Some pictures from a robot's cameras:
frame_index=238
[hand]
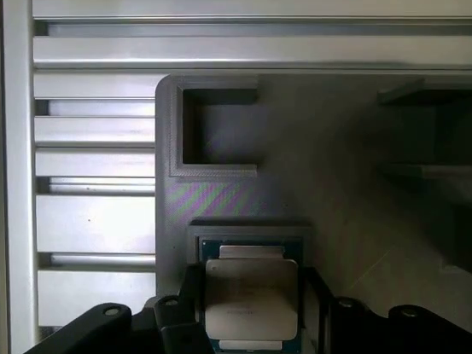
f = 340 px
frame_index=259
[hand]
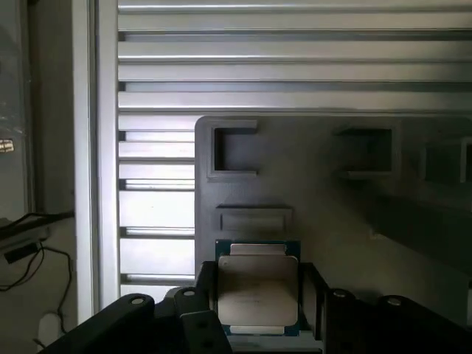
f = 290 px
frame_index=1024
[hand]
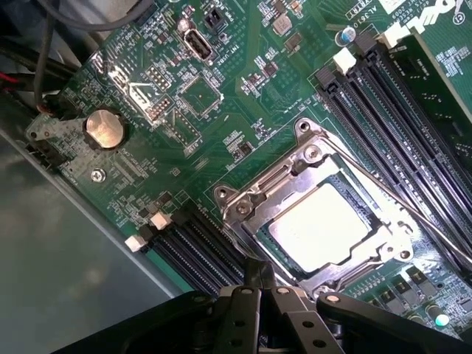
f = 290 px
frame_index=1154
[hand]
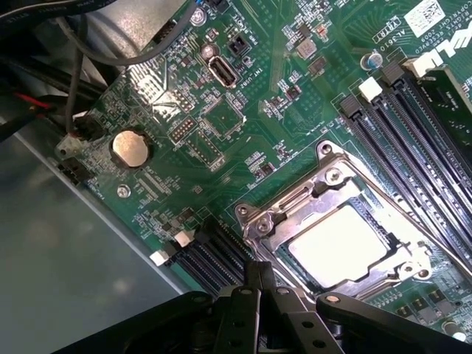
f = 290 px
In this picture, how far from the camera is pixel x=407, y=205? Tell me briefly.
The distance between the lens and pixel x=407, y=205 is 0.152 metres.
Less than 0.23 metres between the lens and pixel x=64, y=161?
Yes.
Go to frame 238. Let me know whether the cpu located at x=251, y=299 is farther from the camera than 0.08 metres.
Yes.
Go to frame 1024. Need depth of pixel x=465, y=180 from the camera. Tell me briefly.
Seen from the camera, pixel x=465, y=180 lies at a depth of 0.148 metres.
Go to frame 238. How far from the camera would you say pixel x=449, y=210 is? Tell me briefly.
The distance from the camera to pixel x=449, y=210 is 0.163 metres.
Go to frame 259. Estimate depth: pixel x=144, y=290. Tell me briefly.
Looking through the camera, pixel x=144, y=290 is about 0.241 metres away.
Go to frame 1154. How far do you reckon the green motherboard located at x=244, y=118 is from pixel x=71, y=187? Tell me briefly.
Going straight from the green motherboard located at x=244, y=118 to pixel x=71, y=187 covers 0.105 metres.
